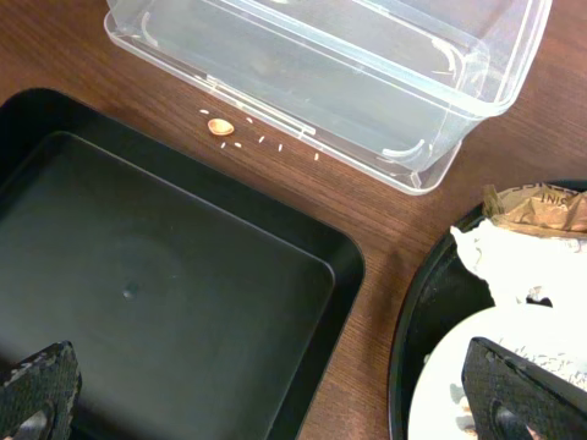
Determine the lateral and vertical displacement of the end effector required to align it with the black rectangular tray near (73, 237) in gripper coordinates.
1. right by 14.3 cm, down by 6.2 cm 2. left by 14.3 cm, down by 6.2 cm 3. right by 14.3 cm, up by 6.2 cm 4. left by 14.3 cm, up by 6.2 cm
2.
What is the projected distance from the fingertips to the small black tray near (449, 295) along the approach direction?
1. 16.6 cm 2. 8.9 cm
1.
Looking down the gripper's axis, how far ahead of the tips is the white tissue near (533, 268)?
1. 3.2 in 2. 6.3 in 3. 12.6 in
2.
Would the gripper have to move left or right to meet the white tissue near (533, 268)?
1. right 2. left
1.
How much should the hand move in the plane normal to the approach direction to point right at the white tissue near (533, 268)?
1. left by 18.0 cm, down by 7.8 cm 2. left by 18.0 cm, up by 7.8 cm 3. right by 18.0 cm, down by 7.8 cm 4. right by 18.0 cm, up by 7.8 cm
3.
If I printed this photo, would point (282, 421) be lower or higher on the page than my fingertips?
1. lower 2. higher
1.
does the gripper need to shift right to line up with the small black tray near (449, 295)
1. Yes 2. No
1.
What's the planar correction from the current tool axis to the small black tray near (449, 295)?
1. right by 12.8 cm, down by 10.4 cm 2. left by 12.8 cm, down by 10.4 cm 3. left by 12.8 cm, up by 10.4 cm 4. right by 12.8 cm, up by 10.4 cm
1.
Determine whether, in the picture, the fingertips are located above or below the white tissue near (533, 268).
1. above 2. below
2.
